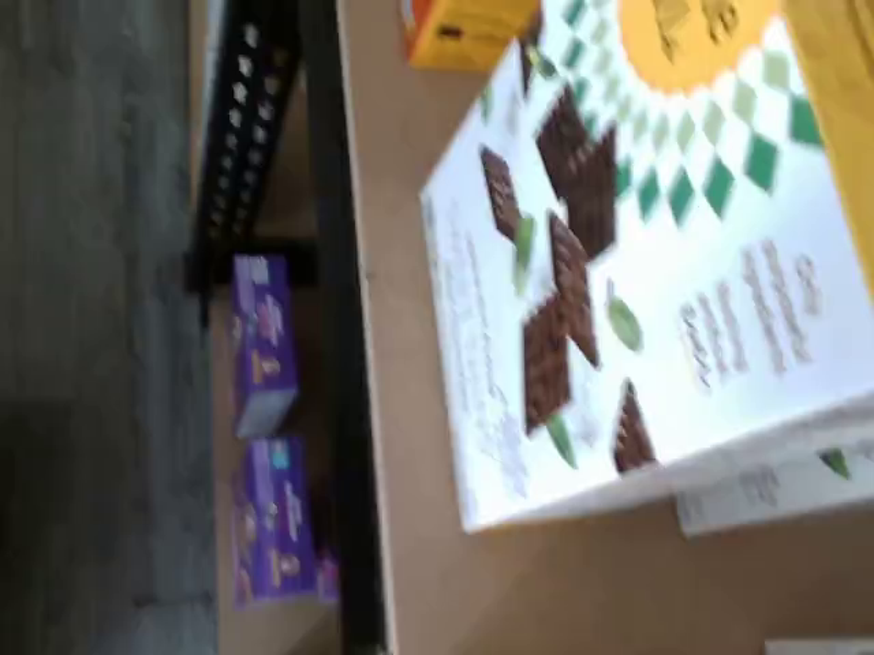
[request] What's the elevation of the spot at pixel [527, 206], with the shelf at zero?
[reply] 9.4 centimeters.
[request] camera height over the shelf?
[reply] 29.3 centimeters.
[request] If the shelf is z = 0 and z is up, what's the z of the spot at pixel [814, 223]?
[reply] 19.3 centimeters.
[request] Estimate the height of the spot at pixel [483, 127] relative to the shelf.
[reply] 7.3 centimeters.
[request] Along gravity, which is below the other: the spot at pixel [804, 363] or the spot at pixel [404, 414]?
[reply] The spot at pixel [404, 414].
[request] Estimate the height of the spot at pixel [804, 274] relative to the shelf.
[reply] 18.8 centimeters.
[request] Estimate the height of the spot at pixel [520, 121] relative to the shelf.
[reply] 9.9 centimeters.
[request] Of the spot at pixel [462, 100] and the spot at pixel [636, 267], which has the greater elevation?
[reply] The spot at pixel [636, 267].
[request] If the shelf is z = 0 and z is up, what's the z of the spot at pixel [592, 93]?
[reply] 13.9 centimeters.
